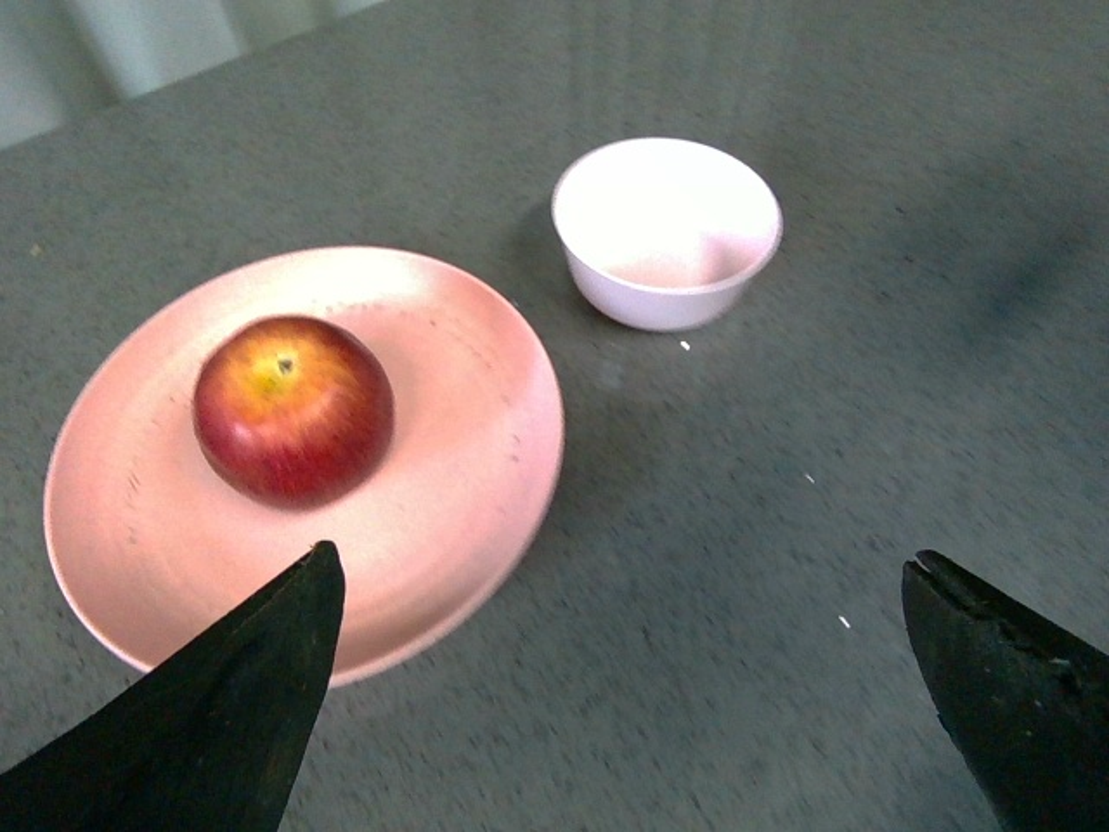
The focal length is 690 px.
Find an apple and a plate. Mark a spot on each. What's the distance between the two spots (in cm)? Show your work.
Apple: pixel (290, 397), depth ≈ 25.8 cm
Plate: pixel (156, 545), depth ≈ 29.7 cm
Difference in the image plane ≈ 9.6 cm
Depth difference = 29.7 - 25.8 = 3.9 cm
Straight-line distance = sqrt(difference in the image plane^2 + depth difference^2) = sqrt(9.6^2 + 3.9^2) = 10.4 cm
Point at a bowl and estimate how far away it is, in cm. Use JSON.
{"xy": [667, 224], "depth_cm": 40.7}
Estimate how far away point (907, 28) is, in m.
0.54
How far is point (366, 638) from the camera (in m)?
0.27
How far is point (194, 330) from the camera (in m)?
0.35
